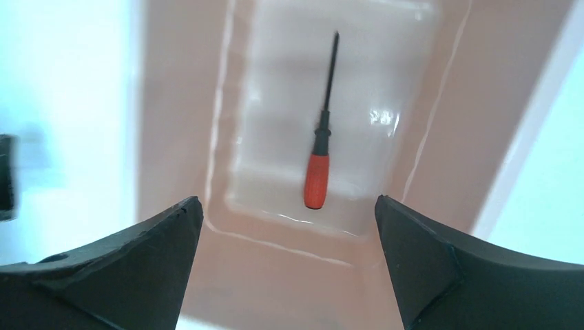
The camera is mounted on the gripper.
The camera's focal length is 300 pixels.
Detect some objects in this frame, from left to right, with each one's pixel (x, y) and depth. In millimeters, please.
1. red screwdriver: [317, 176], 290 mm
2. black object: [322, 133], 288 mm

